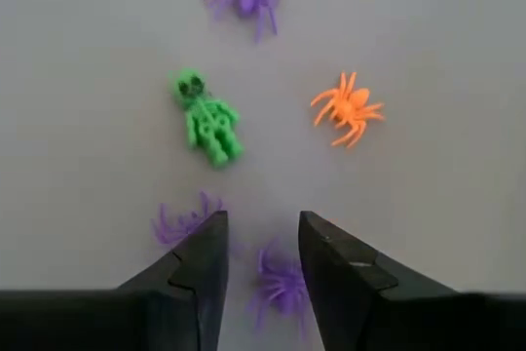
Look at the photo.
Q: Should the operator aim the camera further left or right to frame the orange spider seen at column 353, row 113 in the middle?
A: right
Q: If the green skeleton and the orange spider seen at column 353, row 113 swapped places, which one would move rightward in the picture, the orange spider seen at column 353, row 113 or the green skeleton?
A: the green skeleton
